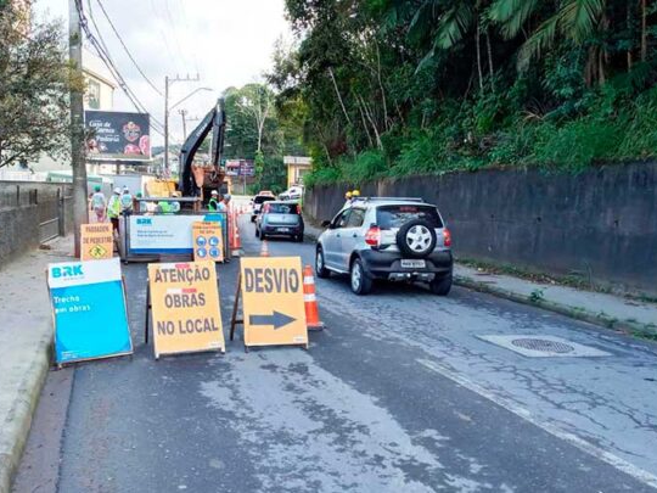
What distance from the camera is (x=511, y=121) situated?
1744 centimetres

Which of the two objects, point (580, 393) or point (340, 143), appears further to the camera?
point (340, 143)

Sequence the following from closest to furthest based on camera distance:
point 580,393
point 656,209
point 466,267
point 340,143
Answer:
point 580,393
point 656,209
point 466,267
point 340,143

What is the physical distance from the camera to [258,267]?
814cm

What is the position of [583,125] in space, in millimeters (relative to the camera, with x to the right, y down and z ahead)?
(5103, -2413, 13616)

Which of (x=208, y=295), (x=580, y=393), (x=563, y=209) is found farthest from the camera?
(x=563, y=209)

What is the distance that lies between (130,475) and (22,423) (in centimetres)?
122

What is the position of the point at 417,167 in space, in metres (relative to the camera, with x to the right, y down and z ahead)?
(2.83, -2.51, 21.42)

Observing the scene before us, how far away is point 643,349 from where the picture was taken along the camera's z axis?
28.4 feet

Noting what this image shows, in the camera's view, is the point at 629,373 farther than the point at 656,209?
No

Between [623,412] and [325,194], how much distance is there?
2891cm

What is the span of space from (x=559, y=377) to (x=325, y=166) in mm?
31156

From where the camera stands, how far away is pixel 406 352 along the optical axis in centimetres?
790

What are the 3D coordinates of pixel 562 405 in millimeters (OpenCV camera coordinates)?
(2075, 1413, 6023)

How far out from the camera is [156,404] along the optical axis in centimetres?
588

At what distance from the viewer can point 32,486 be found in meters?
4.27

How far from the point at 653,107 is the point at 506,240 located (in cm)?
475

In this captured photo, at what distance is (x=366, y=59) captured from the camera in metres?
26.0

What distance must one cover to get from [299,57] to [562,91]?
1454 centimetres

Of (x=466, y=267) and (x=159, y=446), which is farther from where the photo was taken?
(x=466, y=267)

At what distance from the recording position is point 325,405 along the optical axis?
593 centimetres

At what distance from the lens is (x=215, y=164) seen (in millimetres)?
23679

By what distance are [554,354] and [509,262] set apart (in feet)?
26.7
